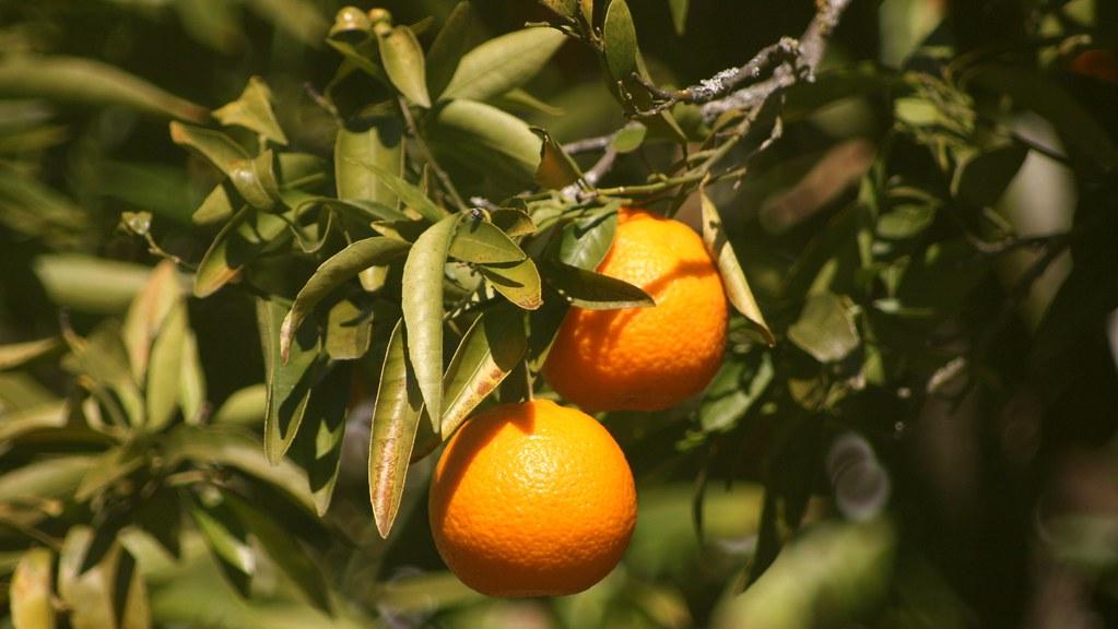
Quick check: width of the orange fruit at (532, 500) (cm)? I'd put it at 7.3cm.
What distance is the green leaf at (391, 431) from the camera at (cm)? About 60.6cm.
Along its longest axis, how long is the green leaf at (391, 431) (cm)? around 7.2cm
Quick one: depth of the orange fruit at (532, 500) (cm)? It's about 63.4cm away.
